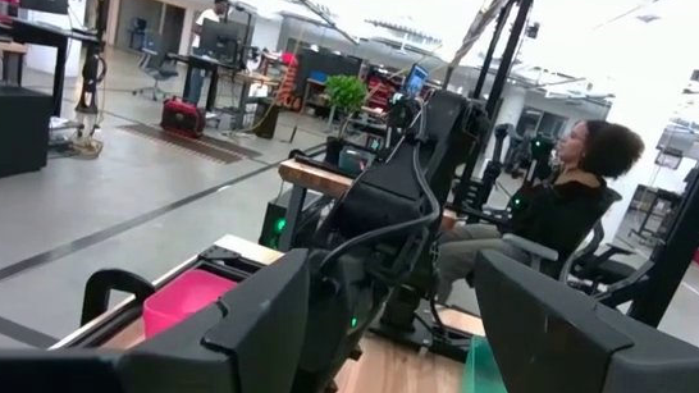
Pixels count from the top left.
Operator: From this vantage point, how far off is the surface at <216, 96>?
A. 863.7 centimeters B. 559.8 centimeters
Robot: B
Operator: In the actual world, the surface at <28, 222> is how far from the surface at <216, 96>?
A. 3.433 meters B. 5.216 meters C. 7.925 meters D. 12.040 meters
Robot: A
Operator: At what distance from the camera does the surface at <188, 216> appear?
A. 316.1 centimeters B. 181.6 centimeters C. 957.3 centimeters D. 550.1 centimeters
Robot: A
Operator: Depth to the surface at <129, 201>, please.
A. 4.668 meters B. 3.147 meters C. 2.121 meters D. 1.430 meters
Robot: B
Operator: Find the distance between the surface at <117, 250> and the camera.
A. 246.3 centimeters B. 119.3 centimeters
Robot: A
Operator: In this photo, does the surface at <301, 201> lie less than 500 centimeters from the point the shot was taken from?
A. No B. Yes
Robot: B
